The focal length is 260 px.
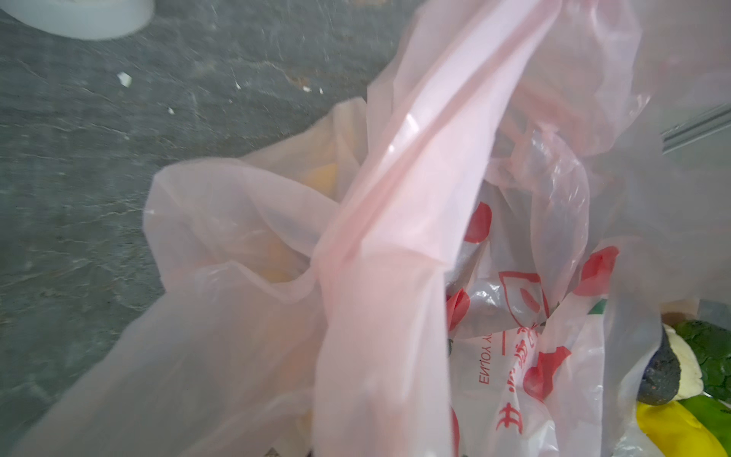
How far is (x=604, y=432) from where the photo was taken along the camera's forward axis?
136 mm

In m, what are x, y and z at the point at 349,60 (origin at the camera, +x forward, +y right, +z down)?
(0.278, -0.017, -0.159)

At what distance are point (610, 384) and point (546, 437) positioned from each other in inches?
2.04

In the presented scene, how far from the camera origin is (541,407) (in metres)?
0.141

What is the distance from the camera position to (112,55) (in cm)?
17.9

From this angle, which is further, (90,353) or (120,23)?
(120,23)

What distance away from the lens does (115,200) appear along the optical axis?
152mm

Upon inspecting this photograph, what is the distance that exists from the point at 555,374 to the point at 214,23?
1.166 ft

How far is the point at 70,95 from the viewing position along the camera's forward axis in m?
0.161

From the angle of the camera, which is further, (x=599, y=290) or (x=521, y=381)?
(x=599, y=290)

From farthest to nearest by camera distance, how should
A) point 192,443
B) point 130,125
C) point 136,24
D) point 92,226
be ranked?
1. point 136,24
2. point 130,125
3. point 92,226
4. point 192,443

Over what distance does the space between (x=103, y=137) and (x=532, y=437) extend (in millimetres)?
291

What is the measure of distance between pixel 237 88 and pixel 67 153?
113 mm

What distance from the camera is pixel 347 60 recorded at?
0.275 m

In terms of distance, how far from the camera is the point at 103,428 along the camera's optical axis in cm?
11.4

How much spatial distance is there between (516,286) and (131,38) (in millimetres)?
356

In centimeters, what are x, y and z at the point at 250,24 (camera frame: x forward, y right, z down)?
(23.8, -10.8, -16.8)

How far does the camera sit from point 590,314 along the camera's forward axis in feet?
0.550

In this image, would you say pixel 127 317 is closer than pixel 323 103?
Yes

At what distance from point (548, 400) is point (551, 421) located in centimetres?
1.1

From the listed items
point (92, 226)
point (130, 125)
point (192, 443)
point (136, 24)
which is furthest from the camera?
point (136, 24)

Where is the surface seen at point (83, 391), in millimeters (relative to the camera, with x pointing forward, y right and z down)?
(118, -131, 76)

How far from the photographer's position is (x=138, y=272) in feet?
0.477
